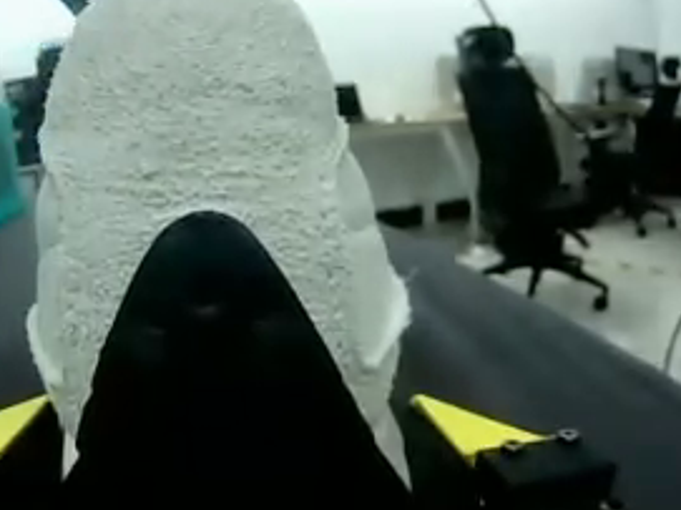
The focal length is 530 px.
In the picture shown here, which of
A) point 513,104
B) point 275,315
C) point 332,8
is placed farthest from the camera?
point 332,8

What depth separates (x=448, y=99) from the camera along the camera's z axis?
3.418 m

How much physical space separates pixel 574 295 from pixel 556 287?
101 millimetres

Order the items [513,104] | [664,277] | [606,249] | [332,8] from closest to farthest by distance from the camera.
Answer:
1. [513,104]
2. [664,277]
3. [606,249]
4. [332,8]

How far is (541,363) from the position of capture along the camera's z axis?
0.186m

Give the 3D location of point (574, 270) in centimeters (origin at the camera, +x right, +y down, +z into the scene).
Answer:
(99.1, 7.5, 208.9)

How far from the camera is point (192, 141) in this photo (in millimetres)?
84

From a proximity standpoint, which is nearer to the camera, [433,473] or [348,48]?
[433,473]

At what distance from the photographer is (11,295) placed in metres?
0.292

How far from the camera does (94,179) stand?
0.082 m

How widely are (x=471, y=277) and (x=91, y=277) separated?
0.235 m

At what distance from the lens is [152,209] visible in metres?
0.083

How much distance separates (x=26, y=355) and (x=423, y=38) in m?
3.490

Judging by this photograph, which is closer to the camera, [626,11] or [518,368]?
[518,368]

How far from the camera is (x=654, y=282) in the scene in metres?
2.199

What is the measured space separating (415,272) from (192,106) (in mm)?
230

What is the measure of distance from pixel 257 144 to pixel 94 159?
28 millimetres

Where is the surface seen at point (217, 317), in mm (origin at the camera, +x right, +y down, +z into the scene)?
(-18, 9, 77)

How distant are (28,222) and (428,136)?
319.2 centimetres

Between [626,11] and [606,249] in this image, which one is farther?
[626,11]

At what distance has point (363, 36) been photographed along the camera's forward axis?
3177 millimetres

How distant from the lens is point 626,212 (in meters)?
3.217

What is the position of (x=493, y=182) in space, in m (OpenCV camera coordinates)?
(0.600, -0.270, 1.990)
